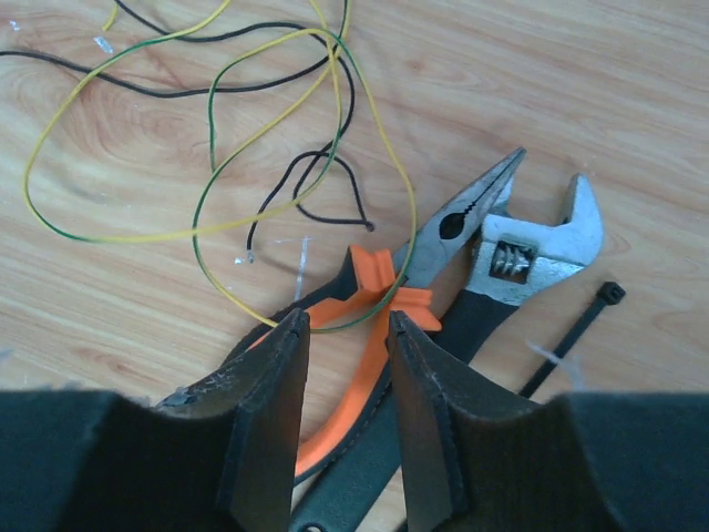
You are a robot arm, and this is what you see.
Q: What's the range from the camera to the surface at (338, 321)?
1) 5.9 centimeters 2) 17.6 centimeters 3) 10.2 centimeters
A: 2
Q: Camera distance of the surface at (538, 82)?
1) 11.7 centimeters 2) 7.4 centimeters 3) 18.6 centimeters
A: 3
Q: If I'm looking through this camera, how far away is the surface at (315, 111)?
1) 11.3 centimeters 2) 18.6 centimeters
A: 2
